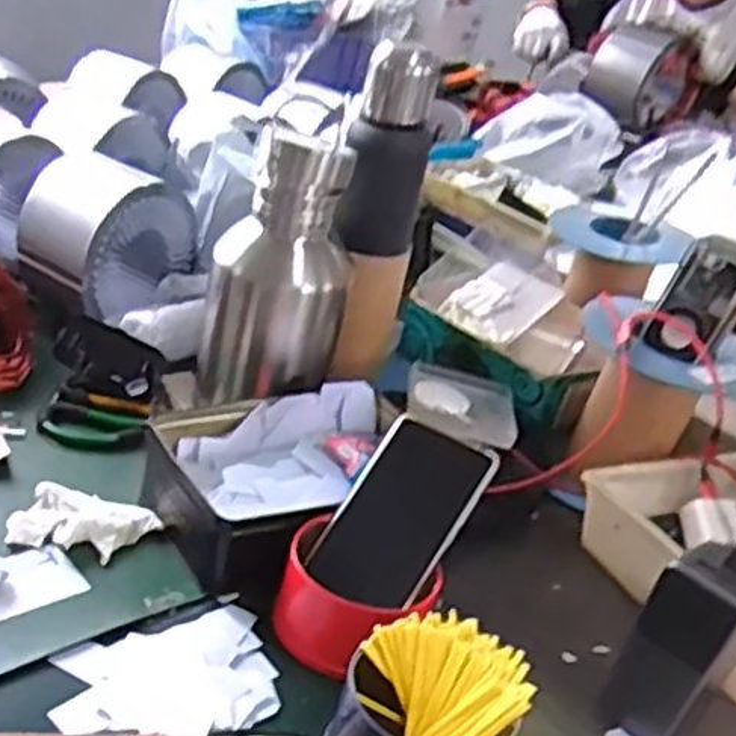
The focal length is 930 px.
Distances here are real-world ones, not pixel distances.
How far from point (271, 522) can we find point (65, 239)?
1.574 ft

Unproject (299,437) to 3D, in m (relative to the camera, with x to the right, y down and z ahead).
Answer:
(-0.057, 0.059, 0.782)

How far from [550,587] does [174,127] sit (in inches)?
29.42

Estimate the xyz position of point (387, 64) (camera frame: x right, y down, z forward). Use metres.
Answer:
(0.010, -0.247, 0.856)

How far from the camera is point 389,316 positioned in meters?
0.961

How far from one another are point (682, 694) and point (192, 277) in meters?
0.612

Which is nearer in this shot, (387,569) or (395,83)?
(387,569)

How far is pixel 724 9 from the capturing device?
203.2cm

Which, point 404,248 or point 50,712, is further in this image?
point 404,248

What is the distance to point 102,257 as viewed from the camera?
88.4 cm

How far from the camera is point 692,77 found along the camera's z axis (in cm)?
189.3

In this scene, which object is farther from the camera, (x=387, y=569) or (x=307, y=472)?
(x=307, y=472)

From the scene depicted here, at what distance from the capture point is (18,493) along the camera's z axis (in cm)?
68.6

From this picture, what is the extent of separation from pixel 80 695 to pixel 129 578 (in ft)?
0.374

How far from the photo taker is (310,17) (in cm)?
153.3

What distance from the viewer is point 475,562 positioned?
2.473 feet

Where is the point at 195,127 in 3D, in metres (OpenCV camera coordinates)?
(-0.222, -0.296, 1.230)

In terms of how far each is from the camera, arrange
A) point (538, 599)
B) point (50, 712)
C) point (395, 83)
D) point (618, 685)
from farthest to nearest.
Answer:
point (395, 83), point (538, 599), point (618, 685), point (50, 712)

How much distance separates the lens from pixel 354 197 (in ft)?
2.838

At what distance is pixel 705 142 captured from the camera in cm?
153.4

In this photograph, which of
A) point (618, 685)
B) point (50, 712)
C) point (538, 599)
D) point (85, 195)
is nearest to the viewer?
point (50, 712)

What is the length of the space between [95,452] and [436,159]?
84.1 cm

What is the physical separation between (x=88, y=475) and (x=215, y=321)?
0.191 metres
